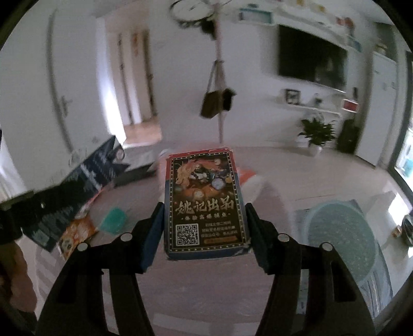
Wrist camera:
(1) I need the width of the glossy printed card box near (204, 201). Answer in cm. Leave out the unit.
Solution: 6.1
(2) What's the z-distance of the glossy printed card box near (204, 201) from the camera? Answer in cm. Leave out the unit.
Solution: 12.1
